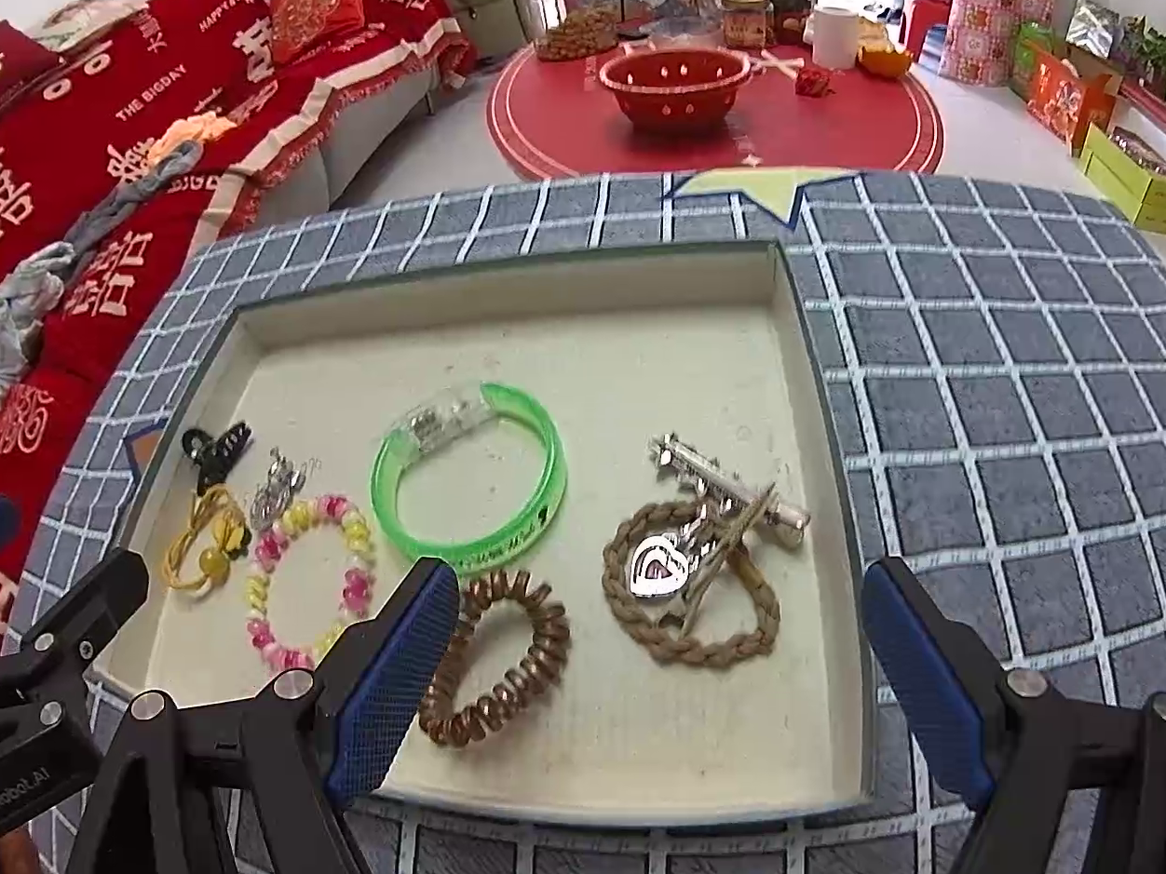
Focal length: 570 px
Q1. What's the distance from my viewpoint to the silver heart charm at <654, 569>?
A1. 178 millimetres

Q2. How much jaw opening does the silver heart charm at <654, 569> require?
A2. 21 millimetres

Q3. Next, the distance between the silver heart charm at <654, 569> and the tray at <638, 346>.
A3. 103 millimetres

